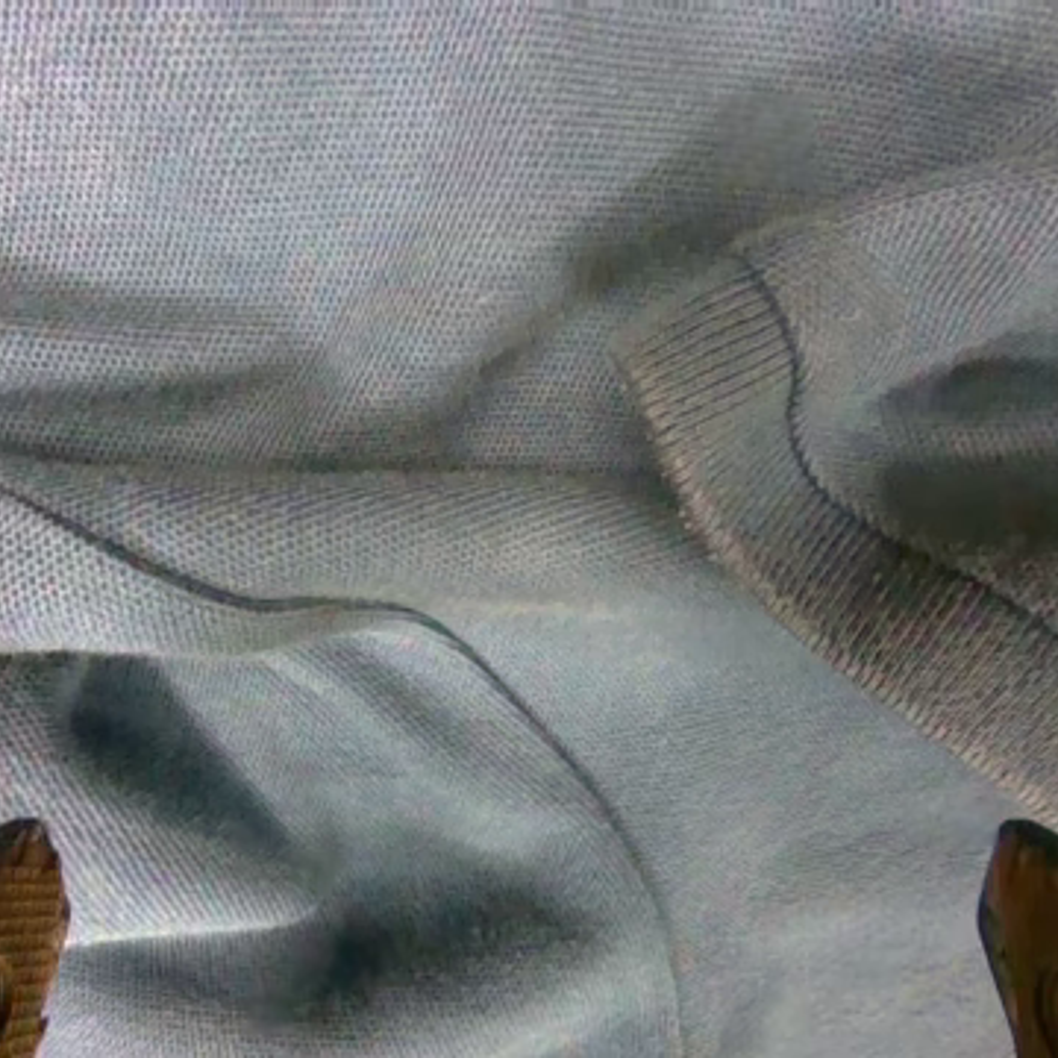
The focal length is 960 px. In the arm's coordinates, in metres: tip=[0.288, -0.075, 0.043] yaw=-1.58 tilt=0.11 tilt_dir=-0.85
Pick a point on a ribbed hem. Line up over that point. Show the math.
Ribbed hem: pixel (853, 592)
Spot straight below the gripper: (494, 620)
Error right in the image ≈ 0.043 m
Error up in the image ≈ 0.016 m
Image right, in the arm's axes = (cos(yaw), sin(yaw)) = (cos(-1.58), sin(-1.58)) = (-0.009, -1.000)
Image up, in the arm's axes = (-sin(yaw), cos(yaw)) = (1.000, -0.009)
Move = error right × image right + error up × image up = 0.043 × (-0.009, -1.000) + 0.016 × (1.000, -0.009) = (0.016, -0.043) m
New position = tip + move = (0.288, -0.075) + (0.016, -0.043) = (0.304, -0.118) m
Length of the move = √(0.016² + (-0.043)²) = 0.046 m
Lined up to begin with (within 0.02 m)? 0.046 ≥ 0.02, so no
